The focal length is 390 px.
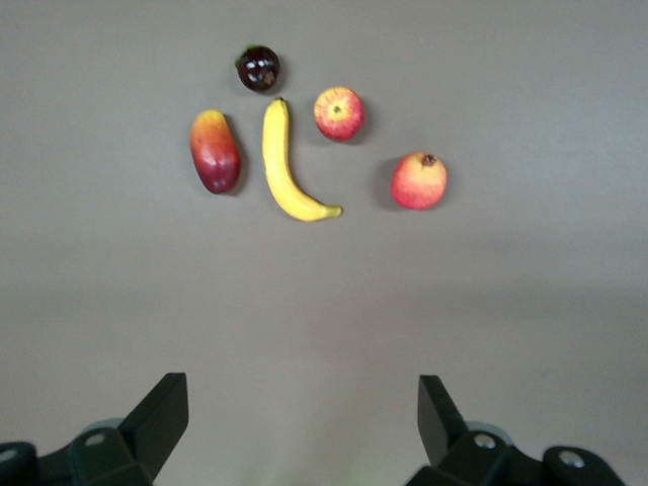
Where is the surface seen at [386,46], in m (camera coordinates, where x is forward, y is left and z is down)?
(0.565, -0.085, -0.291)

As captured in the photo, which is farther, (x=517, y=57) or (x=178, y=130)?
(x=178, y=130)

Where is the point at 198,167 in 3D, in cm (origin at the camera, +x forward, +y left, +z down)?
(56.8, 18.6, -11.6)

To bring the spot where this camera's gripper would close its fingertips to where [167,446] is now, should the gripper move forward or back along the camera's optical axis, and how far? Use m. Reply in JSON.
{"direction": "back", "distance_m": 0.033}

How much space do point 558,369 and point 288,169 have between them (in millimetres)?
522

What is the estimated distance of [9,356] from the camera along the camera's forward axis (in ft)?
2.290

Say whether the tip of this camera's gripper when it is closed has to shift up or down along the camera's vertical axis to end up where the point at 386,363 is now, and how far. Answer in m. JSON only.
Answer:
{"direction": "down", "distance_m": 0.127}

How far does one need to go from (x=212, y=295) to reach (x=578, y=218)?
0.579 m

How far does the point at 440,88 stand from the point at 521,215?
222mm

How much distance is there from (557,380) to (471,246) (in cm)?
25.7

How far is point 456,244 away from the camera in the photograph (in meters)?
0.598

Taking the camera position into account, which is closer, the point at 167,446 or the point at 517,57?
the point at 167,446

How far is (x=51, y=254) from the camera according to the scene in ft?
2.169

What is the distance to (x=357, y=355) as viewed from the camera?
64.0 cm

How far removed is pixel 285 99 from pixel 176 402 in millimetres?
527

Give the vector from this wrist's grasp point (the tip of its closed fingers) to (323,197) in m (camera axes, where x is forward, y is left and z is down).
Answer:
(0.443, -0.004, -0.139)

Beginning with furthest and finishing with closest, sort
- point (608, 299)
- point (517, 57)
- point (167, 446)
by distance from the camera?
1. point (608, 299)
2. point (517, 57)
3. point (167, 446)

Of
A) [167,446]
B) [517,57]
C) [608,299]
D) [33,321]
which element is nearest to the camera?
[167,446]

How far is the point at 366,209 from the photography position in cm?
60.3

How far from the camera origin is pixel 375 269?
0.616m

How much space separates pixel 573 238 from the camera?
58.1 centimetres

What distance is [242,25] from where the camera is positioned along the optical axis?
1.898 ft

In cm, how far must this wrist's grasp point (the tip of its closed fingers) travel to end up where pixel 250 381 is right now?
54.0

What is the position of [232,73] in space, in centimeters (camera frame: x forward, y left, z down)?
(59.1, 14.4, -26.3)

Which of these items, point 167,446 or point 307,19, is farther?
point 307,19

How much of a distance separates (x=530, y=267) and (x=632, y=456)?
1.155 feet

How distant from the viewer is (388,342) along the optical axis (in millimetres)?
632
